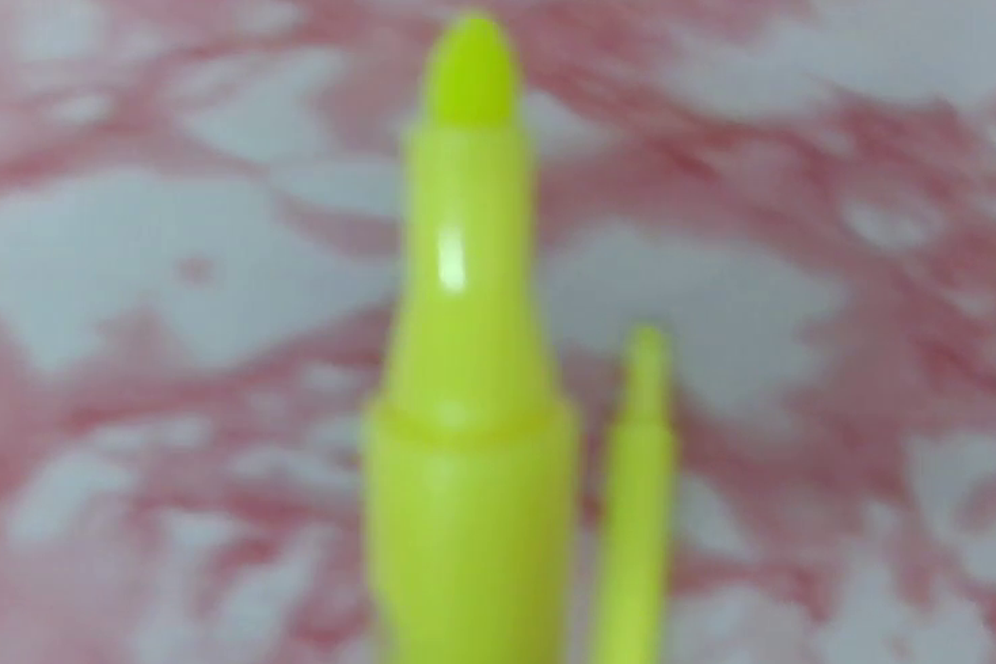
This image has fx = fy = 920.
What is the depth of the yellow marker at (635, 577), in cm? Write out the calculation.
Real span: about 1.5 cm
Edges: (599, 574), (665, 580)
Span in pixels = sqrt((665 - 599)^2 + (580 - 574)^2) = 66 px
Depth = focal length * real span / span in pixels = 920 * 1.5 / 66 = 20.9 cm
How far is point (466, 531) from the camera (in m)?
0.07
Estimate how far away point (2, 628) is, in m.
0.21
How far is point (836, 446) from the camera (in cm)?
22.4
